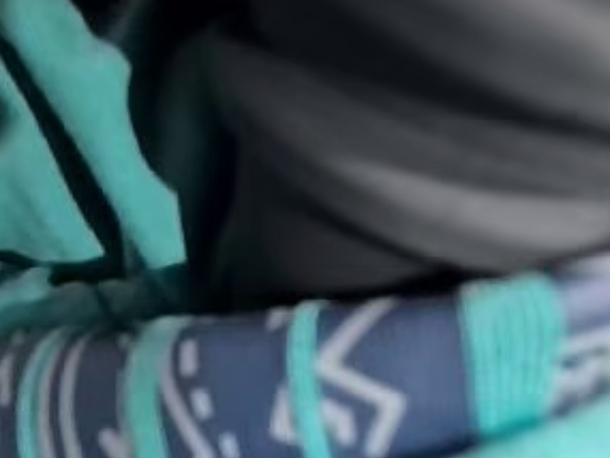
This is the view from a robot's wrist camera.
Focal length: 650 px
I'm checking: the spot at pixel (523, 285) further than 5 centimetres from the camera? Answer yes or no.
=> yes
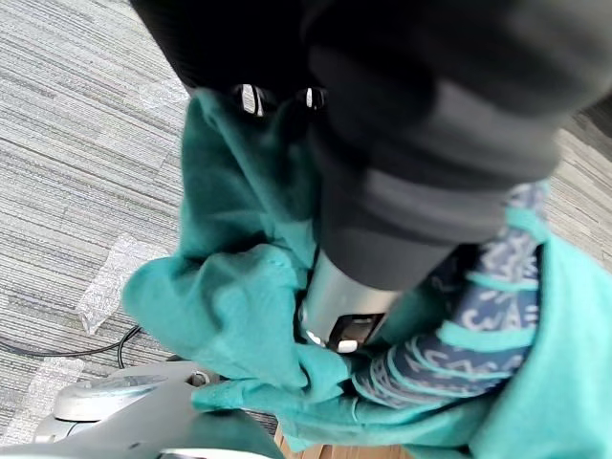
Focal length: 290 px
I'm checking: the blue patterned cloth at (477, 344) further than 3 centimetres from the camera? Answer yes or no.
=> yes
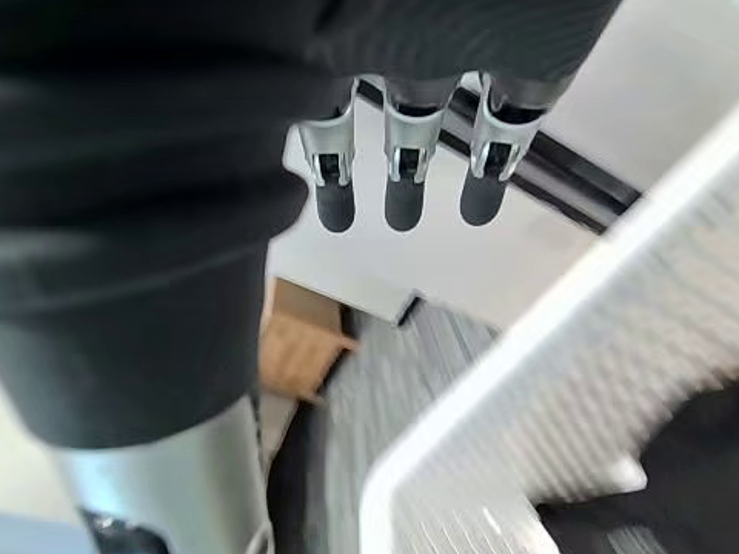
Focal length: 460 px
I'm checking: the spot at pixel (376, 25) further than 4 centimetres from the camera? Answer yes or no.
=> yes
